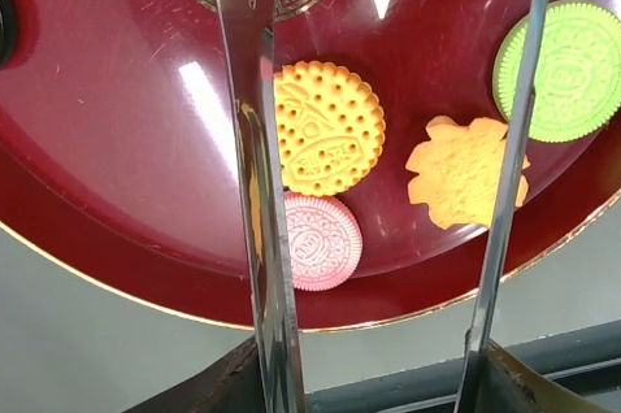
For a robot that picked up the orange flower cookie located at (330, 116), which way would it carry it to reach the red plate located at (94, 147), left or right in the frame? Answer: left
Considering only straight-line distance, is the pink cookie located at (325, 235) within 3 cm of the gripper's fingertips? Write 1 for yes and 0 for no. Answer: 0
vertically in the picture, does the pink cookie located at (325, 235) go down or up to reach the red plate located at (94, 147)? Answer: up
To be placed on the orange flower cookie located at (330, 116), does the pink cookie located at (325, 235) have to go down or up in the frame? Answer: up
